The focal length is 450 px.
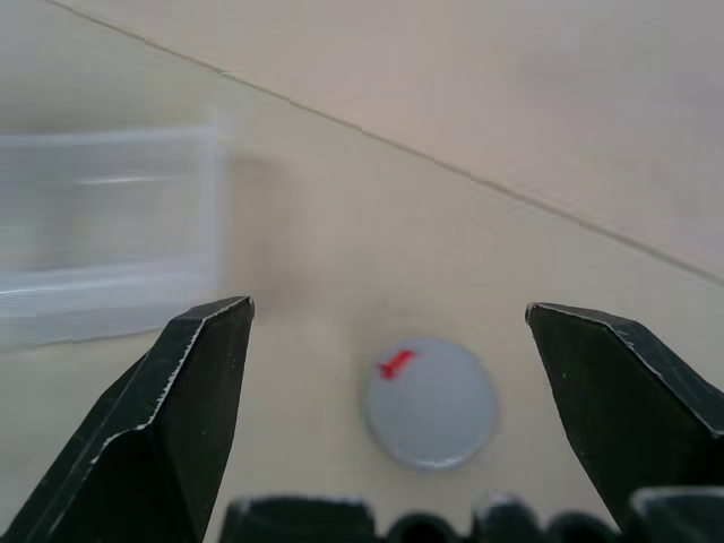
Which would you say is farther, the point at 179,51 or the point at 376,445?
the point at 179,51

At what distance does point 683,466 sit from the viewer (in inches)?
2.39

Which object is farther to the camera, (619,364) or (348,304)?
(348,304)

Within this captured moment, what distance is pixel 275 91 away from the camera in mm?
261

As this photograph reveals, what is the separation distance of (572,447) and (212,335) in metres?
0.071

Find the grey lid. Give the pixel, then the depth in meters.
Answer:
(430,399), 0.158 meters

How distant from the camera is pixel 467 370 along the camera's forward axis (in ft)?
0.535

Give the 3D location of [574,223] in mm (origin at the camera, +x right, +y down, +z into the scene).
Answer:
(109, -24, 219)

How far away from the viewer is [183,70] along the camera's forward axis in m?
0.275

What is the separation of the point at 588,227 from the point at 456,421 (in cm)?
12.7

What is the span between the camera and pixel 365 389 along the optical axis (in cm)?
16.4

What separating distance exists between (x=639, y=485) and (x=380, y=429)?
9.3cm

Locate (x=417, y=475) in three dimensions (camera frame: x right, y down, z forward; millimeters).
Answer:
(21, 67, 145)

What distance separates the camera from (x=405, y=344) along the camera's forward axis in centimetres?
16.9

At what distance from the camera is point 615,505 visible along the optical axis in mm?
72

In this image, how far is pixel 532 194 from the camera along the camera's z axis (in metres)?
0.226

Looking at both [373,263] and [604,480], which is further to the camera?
[373,263]
